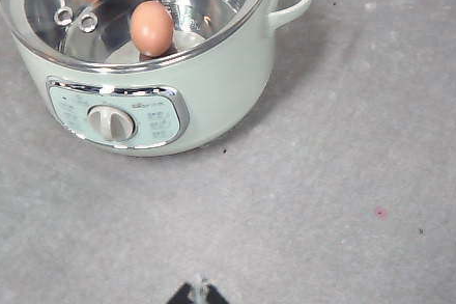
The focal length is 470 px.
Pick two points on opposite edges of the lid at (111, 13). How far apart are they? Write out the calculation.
Actual size ≈ 20.6 cm
Edge pixels: (4, 13), (250, 13)
Size in the image = 250 − 4 = 246 px
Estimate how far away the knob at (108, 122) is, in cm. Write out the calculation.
Actual size ≈ 4.0 cm
Edge pixels: (88, 112), (133, 134)
Size in the image = √((133 − 88)² + (134 − 112)²) = 50 px
Distance from the camera = focal length × actual size / size in the image = 470 × 4.0 / 50 = 37.6 cm
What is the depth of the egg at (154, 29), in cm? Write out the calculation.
Actual size ≈ 4.1 cm
Edge pixels: (130, 29), (173, 29)
Size in the image = 173 − 130 = 43 px
Distance from the camera = focal length × actual size / size in the image = 470 × 4.1 / 43 = 44.8 cm
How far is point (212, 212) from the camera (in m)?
0.44
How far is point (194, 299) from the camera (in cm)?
11.7
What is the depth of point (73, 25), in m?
0.47
